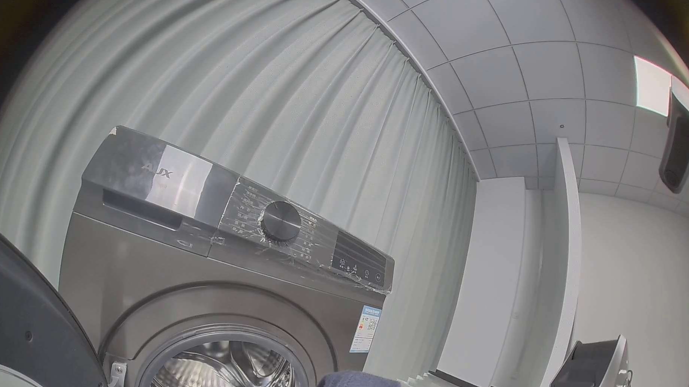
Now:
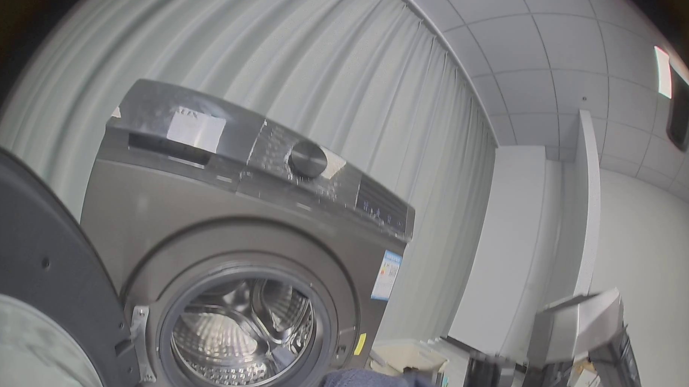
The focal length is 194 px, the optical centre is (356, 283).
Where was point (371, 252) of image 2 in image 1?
[348, 310]
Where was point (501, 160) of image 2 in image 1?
[482, 195]
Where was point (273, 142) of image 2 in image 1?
[245, 204]
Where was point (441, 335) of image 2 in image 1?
[429, 370]
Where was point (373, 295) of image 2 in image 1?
[352, 349]
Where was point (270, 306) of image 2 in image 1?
[250, 352]
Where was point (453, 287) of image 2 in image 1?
[439, 321]
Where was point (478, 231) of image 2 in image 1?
[462, 264]
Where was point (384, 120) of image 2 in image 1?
[369, 162]
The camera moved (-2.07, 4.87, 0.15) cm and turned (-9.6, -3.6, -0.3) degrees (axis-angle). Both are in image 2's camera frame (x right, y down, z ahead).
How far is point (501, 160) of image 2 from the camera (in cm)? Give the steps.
Match in image 1: (482, 195)
Lens distortion: too large to triangulate
Depth ≈ 206.1 cm
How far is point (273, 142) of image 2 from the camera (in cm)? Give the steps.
Match in image 1: (245, 204)
Lens distortion: too large to triangulate
Depth ≈ 22.2 cm
